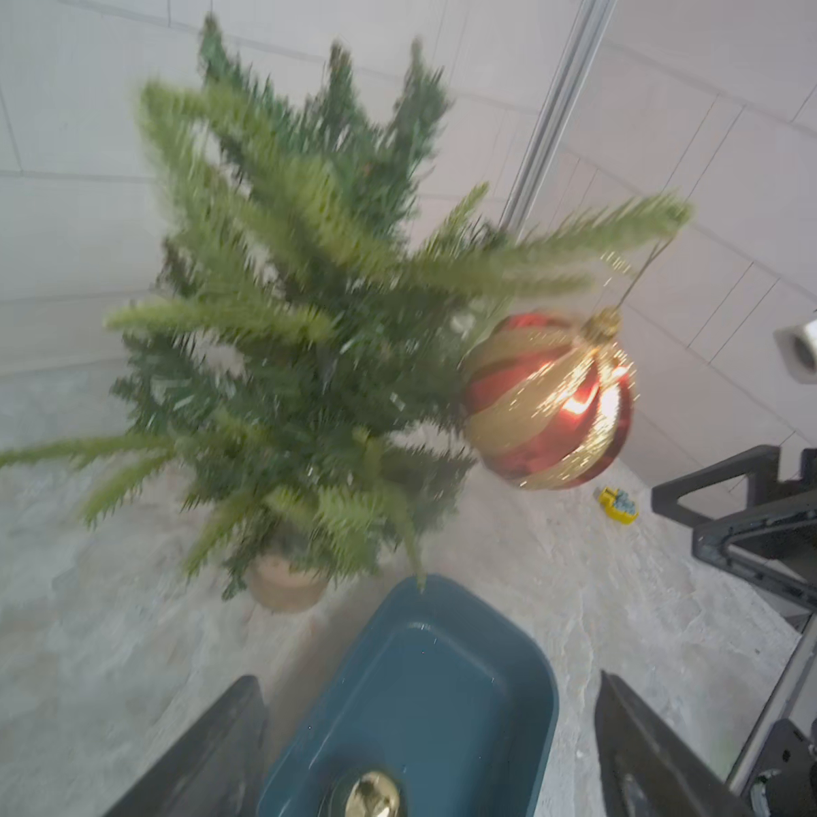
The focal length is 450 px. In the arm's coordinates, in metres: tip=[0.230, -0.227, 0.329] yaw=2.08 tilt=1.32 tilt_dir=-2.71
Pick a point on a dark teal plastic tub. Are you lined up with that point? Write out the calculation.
Dark teal plastic tub: pixel (438, 705)
Where the gripper would land if it went straight down: below the picture
Gap right in the picture ≈ 0.103 m
Gap up in the picture ≈ 0.111 m
Picture right, in the arm's axes = (cos(yaw), sin(yaw)) = (cos(2.08), sin(2.08)) = (-0.487, 0.873)
Picture up, in the arm's axes = (-sin(yaw), cos(yaw)) = (-0.873, -0.487)
Move = gap right × picture right + gap up × picture up = 0.103 × (-0.487, 0.873) + 0.111 × (-0.873, -0.487) = (-0.147, 0.036) m
New position = tip + move = (0.230, -0.227) + (-0.147, 0.036) = (0.083, -0.191) m
Length of the move = √((-0.147)² + 0.036²) = 0.151 m
Lined up (within 0.02 m)? 0.151 ≥ 0.02, so no
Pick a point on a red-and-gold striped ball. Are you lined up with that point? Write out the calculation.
Red-and-gold striped ball: pixel (551, 372)
Where the gripper would land if it went straight down: below the picture
Gap right in the picture ≈ 0.046 m
Gap up in the picture ≈ 0.108 m
Picture right, in the arm's axes = (cos(yaw), sin(yaw)) = (cos(2.08), sin(2.08)) = (-0.487, 0.873)
Picture up, in the arm's axes = (-sin(yaw), cos(yaw)) = (-0.873, -0.487)
Move = gap right × picture right + gap up × picture up = 0.046 × (-0.487, 0.873) + 0.108 × (-0.873, -0.487) = (-0.117, -0.012) m
New position = tip + move = (0.230, -0.227) + (-0.117, -0.012) = (0.113, -0.239) m
Length of the move = √((-0.117)² + (-0.012)²) = 0.118 m
Lined up (within 0.02 m)? 0.118 ≥ 0.02, so no
